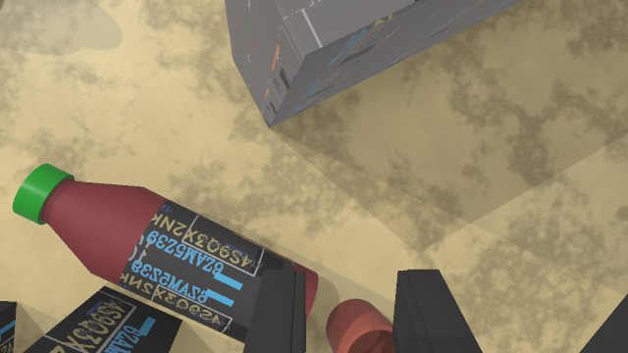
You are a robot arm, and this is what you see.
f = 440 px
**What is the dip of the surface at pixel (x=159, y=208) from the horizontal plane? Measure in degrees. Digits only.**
59

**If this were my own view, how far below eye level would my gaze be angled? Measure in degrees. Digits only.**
81

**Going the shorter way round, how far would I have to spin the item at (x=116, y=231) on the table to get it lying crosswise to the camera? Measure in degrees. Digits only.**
28

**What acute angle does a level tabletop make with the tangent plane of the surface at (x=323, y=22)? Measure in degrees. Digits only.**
0

